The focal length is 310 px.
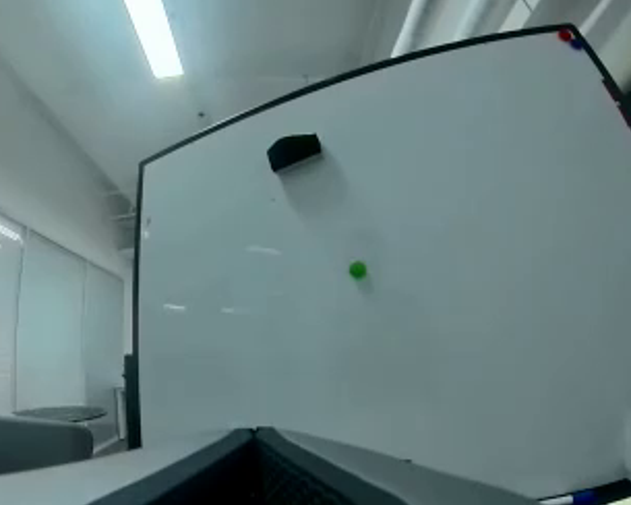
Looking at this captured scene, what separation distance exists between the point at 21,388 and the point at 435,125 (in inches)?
133.15

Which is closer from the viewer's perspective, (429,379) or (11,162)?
(429,379)

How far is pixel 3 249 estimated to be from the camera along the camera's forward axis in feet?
6.370

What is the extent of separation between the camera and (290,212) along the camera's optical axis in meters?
0.650

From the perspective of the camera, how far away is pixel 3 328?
180.3 cm

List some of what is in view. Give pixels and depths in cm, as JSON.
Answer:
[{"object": "magnet", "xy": [358, 272], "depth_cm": 57.7}]

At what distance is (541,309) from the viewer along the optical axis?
0.471 meters

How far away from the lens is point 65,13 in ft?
5.095

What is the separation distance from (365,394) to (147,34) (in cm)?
201.4

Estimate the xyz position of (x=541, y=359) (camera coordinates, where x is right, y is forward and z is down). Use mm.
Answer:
(370, 450, 162)

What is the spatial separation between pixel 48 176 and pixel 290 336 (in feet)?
11.354

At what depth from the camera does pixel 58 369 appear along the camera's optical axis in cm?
239.1

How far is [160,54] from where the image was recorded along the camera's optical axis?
158.1 centimetres

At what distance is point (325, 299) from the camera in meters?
0.581

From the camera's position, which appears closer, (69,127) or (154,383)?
(154,383)

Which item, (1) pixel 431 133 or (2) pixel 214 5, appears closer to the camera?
(1) pixel 431 133

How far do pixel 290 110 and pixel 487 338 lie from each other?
24.76 inches

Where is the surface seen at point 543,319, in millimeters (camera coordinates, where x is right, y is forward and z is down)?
(376, 466, 102)
